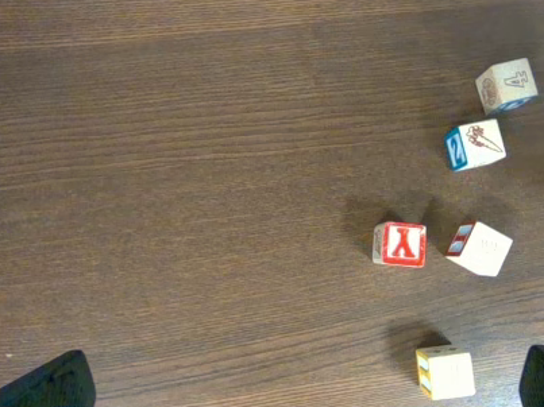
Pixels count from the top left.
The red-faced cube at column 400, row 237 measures 3.6 cm across.
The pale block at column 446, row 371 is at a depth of 30.5 cm.
